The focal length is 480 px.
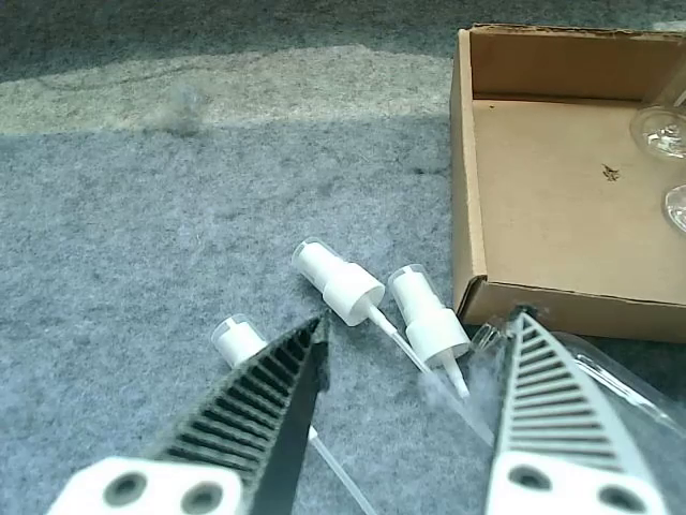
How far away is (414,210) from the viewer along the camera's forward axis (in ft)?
0.807

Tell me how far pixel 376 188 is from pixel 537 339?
0.507 feet

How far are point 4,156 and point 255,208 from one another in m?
0.152

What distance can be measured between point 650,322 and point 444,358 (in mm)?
80

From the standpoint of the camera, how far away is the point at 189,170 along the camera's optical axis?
0.265 m

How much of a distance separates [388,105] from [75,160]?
18.0cm

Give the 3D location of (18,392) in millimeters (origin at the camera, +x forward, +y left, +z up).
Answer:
(205, 137, -58)

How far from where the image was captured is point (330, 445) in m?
0.190

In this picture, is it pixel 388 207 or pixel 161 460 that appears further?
pixel 388 207

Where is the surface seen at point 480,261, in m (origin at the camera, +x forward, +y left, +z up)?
(0.179, -0.051, -0.002)

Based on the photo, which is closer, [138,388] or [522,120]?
[138,388]

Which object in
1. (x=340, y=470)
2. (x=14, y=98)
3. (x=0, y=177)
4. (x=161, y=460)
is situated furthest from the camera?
(x=14, y=98)

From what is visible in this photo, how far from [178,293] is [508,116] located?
7.90 inches

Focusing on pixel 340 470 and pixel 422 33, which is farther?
pixel 422 33

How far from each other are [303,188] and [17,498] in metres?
0.180

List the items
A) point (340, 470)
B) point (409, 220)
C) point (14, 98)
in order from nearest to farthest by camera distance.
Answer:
point (340, 470) < point (409, 220) < point (14, 98)

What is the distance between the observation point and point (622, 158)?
25.6 cm

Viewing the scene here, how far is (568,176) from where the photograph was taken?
0.824ft

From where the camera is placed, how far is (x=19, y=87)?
0.304m

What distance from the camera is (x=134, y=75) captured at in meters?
0.305

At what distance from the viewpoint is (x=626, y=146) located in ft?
0.854

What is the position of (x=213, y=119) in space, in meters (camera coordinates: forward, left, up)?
(0.284, 0.075, 0.080)

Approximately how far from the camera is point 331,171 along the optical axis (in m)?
0.261
